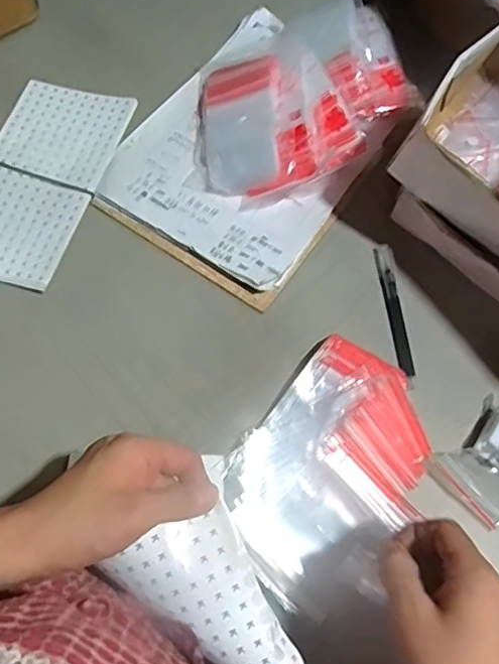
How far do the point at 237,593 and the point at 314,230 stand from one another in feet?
1.07

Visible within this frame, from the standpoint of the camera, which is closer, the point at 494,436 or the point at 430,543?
the point at 430,543

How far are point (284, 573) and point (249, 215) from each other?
317 millimetres

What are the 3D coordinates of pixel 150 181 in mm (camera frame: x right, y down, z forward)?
(-97, -147, 572)

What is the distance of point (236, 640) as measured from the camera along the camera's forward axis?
1.220 ft

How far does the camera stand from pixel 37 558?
1.065ft

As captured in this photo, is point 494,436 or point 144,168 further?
point 144,168

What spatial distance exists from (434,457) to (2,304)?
1.336 ft

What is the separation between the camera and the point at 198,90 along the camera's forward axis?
0.61 meters

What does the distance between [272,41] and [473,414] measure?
1.401 ft

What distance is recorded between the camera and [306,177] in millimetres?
547

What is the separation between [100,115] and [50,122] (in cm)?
5.1

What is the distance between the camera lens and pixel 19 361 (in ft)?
1.86

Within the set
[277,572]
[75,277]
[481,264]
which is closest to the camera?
[277,572]

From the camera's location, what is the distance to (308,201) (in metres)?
0.57

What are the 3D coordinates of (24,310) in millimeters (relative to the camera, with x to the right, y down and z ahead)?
(-212, -20, 550)

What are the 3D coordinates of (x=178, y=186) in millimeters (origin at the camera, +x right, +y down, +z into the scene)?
(-69, -142, 572)

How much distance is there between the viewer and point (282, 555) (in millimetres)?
441

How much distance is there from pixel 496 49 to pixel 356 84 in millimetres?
127

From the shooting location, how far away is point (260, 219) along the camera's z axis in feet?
1.83

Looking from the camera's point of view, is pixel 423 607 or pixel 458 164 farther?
pixel 458 164

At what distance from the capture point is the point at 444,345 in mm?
529

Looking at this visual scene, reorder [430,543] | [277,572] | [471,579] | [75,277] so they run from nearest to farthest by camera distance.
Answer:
[471,579] → [430,543] → [277,572] → [75,277]
